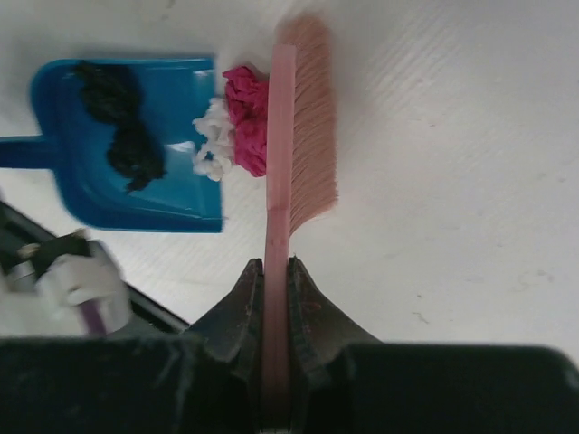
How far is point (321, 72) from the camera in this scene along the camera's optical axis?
22.6 centimetres

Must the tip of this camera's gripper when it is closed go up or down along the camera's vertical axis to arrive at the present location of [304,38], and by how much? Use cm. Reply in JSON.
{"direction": "up", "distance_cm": 11.9}

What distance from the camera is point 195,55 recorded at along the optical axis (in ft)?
0.769

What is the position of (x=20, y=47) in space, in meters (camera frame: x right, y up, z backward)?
(-0.175, 0.110, -0.248)

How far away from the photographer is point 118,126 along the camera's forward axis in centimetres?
25.8

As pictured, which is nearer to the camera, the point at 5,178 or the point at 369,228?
the point at 369,228

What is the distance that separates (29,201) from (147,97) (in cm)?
15.5

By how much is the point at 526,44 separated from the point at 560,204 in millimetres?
106

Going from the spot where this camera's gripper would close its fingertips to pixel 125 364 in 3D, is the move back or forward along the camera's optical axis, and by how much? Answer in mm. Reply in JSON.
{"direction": "back", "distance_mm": 117}

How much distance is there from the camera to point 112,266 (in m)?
0.166

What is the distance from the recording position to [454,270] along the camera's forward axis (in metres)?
0.291

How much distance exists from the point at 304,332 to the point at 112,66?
23.2cm

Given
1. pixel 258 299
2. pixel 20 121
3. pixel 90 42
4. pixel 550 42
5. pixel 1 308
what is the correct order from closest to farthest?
pixel 258 299
pixel 1 308
pixel 550 42
pixel 90 42
pixel 20 121

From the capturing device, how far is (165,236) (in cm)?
31.7

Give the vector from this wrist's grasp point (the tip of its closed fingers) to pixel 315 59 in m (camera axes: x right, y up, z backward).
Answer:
(0.019, 0.109, -0.074)

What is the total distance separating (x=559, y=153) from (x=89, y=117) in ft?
0.980

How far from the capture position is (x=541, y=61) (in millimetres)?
208

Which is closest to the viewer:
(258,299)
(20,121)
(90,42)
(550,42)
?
(258,299)

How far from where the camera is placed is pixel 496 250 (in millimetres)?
277

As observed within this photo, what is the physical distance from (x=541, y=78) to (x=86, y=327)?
0.845ft

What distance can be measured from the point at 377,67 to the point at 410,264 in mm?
146

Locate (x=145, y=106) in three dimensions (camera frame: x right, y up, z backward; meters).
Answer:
(-0.096, 0.073, -0.256)

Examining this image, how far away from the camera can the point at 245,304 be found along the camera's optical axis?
0.312 ft

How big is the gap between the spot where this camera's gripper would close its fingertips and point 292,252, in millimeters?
157

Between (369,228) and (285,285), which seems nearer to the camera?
(285,285)

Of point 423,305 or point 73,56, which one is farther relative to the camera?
point 423,305

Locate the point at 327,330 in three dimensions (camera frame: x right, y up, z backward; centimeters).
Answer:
(0.8, -2.3, -8.0)
